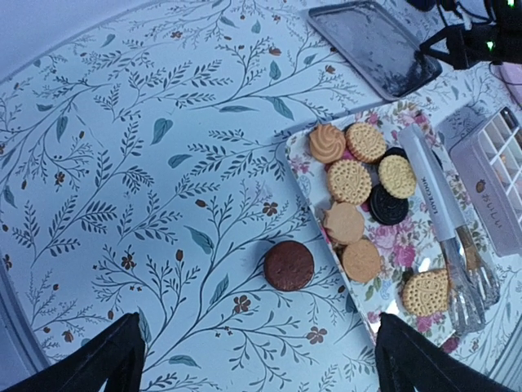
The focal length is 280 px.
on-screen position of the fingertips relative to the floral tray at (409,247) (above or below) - below
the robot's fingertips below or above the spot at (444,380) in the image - above
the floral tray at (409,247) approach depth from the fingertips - 153 millimetres
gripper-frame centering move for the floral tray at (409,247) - 161 millimetres to the right / 80 millimetres down
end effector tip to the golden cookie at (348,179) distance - 202 millimetres
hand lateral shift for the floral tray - 161 millimetres to the right
